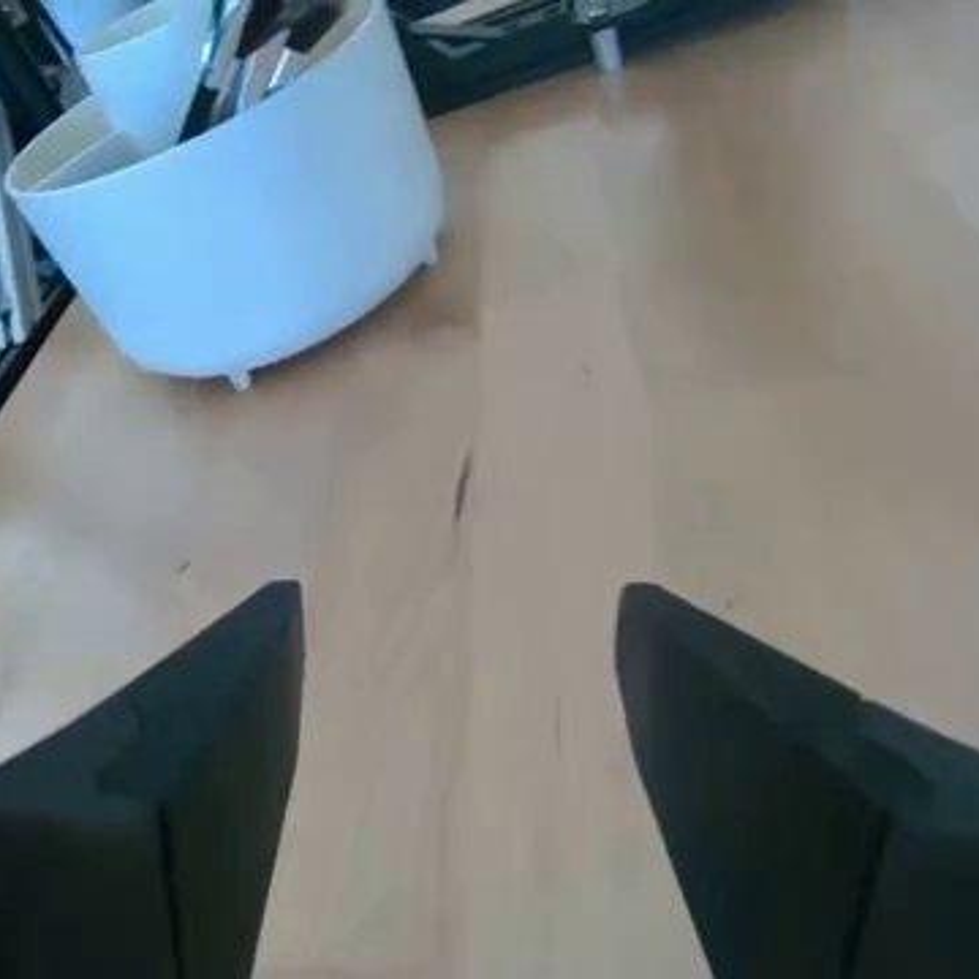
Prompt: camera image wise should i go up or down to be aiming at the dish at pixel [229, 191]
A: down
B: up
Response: B

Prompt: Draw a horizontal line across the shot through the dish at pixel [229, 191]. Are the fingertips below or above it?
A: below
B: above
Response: A

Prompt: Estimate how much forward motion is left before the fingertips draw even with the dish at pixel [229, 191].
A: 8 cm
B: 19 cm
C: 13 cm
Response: B

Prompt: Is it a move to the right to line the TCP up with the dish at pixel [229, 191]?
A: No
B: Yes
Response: A

